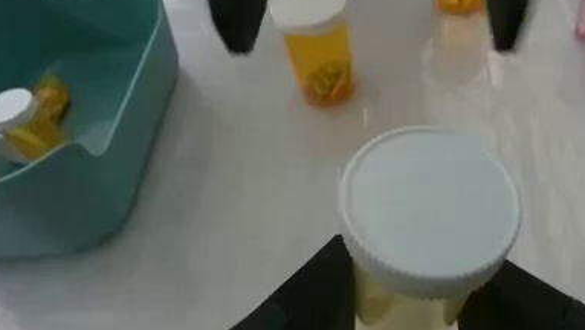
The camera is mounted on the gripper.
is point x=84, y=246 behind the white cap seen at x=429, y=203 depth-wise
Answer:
yes
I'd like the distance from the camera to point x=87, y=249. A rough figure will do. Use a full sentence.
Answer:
Point x=87, y=249 sits 30 cm from the camera.
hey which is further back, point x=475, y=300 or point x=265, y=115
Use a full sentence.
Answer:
Out of point x=475, y=300 and point x=265, y=115, the one further from the camera is point x=265, y=115.
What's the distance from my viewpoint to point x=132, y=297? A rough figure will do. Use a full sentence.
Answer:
The range from the camera to point x=132, y=297 is 28 cm.
